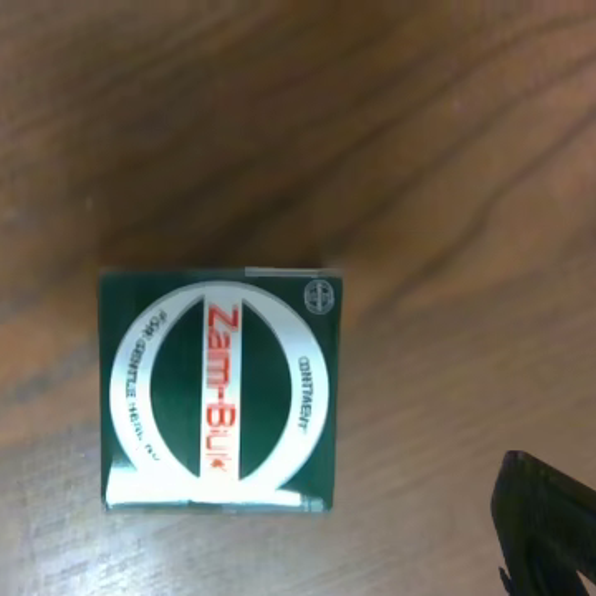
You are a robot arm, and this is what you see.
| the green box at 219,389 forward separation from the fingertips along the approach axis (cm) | 4.3 |
